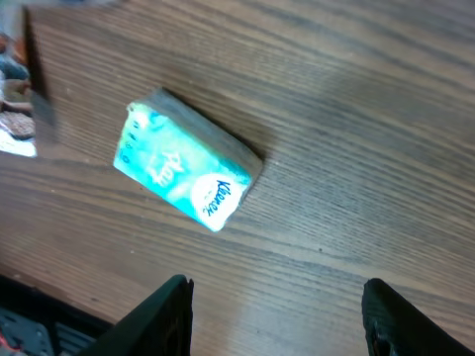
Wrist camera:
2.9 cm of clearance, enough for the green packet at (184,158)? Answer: no
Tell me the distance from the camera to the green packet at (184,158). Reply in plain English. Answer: Estimated at 16.8 cm.
